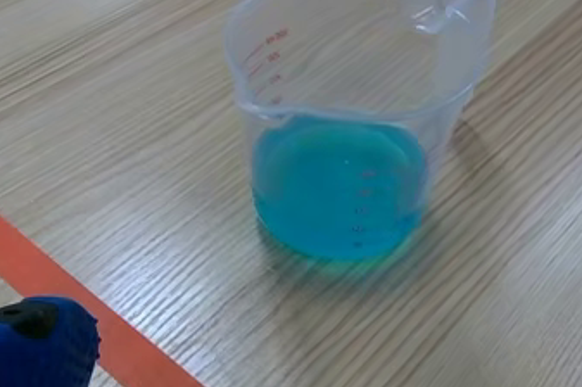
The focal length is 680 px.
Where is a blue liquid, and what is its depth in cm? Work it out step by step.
Pixel: (339, 187)
Opposite edges: (254, 181), (424, 199)
Size in the image = √((424 - 254)² + (199 - 181)²) = 171 px
Actual size ≈ 6.9 cm
Depth = focal length · actual size / size in the image = 680 · 6.9 / 171 = 27.4 cm
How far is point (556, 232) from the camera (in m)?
0.307
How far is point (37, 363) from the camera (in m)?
0.101
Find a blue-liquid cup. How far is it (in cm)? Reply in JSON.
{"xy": [354, 75], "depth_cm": 30.6}
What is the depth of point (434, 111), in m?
0.231
